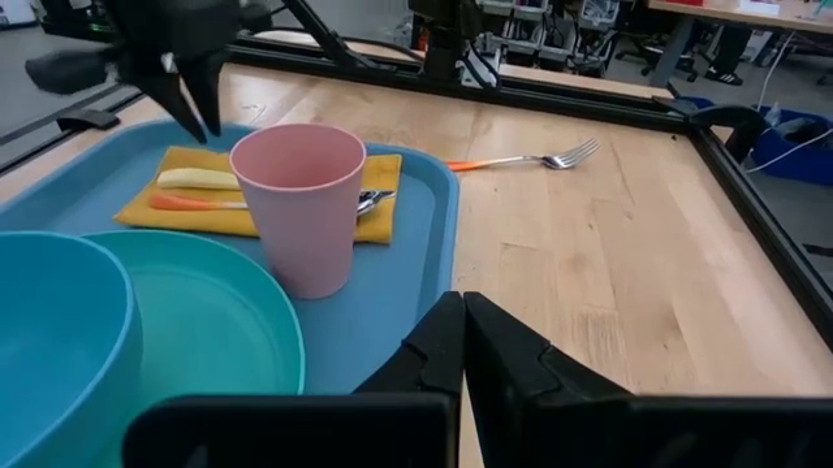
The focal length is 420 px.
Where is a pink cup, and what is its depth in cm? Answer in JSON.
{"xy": [300, 160], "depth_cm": 30.0}
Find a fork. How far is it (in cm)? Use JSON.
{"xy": [565, 160], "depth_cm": 50.4}
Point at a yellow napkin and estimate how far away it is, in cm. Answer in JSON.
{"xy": [227, 221], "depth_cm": 36.2}
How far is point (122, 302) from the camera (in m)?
0.22
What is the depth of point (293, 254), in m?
0.28
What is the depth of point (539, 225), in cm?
41.2
